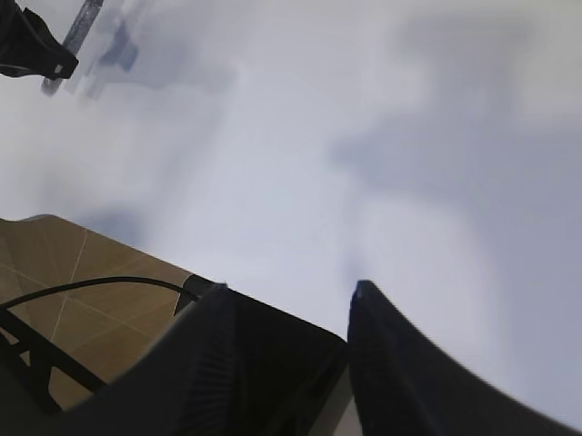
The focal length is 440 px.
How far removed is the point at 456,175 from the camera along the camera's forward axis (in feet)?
1.17

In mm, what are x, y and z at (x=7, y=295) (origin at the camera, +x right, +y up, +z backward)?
(-920, -305, -1451)

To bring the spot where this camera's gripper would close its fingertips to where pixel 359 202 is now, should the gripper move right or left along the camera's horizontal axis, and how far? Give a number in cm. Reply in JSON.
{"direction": "right", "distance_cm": 5.7}

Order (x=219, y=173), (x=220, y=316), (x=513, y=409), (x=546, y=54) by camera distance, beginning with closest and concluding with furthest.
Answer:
(x=513, y=409) → (x=220, y=316) → (x=546, y=54) → (x=219, y=173)

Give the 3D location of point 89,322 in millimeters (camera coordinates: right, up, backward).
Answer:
(-619, -368, -1369)

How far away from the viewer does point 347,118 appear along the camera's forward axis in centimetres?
38.4

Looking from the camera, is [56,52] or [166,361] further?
[56,52]

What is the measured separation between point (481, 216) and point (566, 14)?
16.9 centimetres

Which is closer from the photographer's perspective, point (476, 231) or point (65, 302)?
point (476, 231)

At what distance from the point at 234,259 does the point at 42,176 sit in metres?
0.23

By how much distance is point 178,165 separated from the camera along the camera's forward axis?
424 millimetres

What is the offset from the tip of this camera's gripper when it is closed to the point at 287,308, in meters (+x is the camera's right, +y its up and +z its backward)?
(-0.003, -0.068, -0.266)

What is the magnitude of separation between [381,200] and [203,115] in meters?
0.18

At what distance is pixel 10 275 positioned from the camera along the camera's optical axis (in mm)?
1452

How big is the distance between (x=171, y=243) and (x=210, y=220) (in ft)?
0.15

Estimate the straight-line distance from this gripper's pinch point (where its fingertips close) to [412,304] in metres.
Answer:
0.26

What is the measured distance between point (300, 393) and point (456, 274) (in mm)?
461

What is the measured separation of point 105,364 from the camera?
1.35 m

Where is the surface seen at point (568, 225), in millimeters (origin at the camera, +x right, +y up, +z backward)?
(205, -18, -334)

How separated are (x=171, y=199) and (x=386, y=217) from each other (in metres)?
0.20

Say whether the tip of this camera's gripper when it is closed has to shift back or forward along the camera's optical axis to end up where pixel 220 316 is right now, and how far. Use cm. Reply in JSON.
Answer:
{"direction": "back", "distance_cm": 2.3}

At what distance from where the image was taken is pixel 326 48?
0.39 m

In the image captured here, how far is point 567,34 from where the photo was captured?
344 mm

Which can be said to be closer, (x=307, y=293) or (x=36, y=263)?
(x=307, y=293)

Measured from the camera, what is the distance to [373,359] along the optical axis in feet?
0.31

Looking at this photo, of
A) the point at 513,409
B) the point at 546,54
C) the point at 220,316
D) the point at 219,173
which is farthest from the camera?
the point at 219,173

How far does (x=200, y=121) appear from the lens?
42.1cm
